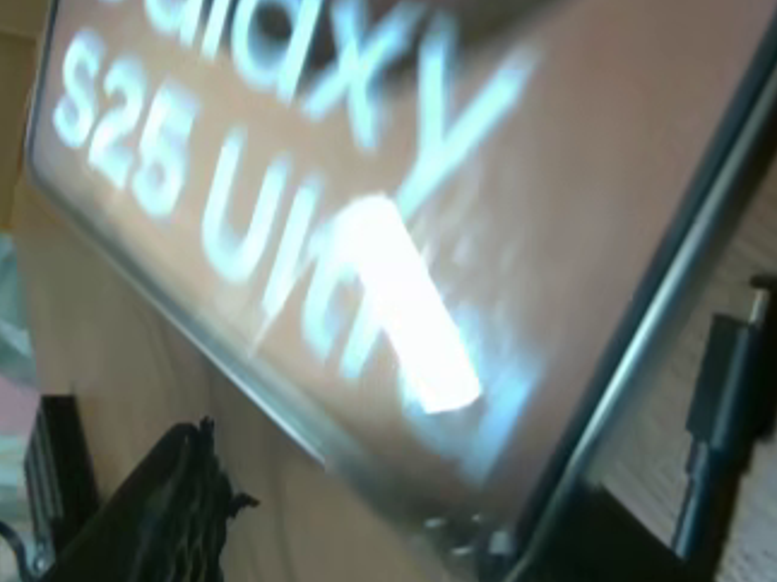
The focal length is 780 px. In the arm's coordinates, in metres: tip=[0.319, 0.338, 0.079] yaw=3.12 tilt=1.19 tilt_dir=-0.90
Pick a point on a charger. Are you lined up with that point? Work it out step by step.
Charger: at (732, 390)
Where the gripper would land if lowered vertically: (734, 484)
Offset right in the picture ≈ 0.005 m
Offset up in the picture ≈ 0.016 m
Picture right, in the arm's axes = (cos(yaw), sin(yaw)) = (cos(3.12), sin(3.12)) = (-1.000, 0.022)
Picture up, in the arm's axes = (-sin(yaw), cos(yaw)) = (-0.022, -1.000)
Move = offset right · picture right + offset up · picture up = 0.005 · (-1.000, 0.022) + 0.016 · (-0.022, -1.000) = (-0.005, -0.016) m
New position = tip + move = (0.319, 0.338) + (-0.005, -0.016) = (0.314, 0.322) m
Length of the move = √((-0.005)² + (-0.016)²) = 0.017 m
Lined up (within 0.02 m)? 0.017 < 0.02, so yes
